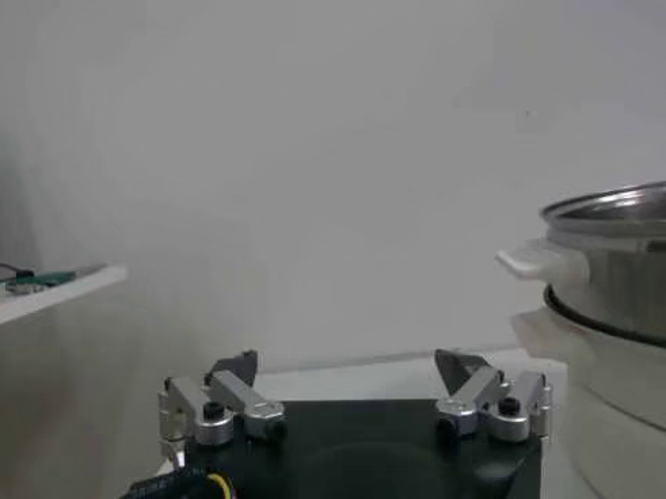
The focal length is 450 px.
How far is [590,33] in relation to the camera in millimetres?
577

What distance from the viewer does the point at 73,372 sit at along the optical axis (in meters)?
0.752

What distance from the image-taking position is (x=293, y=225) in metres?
0.668

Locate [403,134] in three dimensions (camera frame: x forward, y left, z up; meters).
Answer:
(0.629, -0.098, 0.160)

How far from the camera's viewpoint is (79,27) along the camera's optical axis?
0.674 meters

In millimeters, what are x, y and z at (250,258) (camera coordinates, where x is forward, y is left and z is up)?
(684, 128, -14)

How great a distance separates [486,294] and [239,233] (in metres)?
0.377

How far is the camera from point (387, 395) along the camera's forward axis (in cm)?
56.3

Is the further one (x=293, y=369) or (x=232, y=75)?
(x=293, y=369)

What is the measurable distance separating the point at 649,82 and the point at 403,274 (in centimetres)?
40.1

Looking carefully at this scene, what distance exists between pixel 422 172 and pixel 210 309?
1.268ft

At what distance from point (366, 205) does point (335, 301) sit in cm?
15.2

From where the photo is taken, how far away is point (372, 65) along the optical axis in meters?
0.622

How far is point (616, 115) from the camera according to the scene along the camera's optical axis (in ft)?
1.925

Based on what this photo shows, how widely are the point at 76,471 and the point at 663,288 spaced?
0.912 meters

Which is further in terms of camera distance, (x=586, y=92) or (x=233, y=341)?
(x=233, y=341)

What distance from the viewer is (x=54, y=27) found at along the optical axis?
0.679 m

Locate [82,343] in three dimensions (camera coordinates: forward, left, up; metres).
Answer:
(0.743, 0.427, -0.160)

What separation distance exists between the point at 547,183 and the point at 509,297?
166mm

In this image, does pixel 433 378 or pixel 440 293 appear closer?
pixel 433 378

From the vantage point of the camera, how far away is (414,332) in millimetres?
667
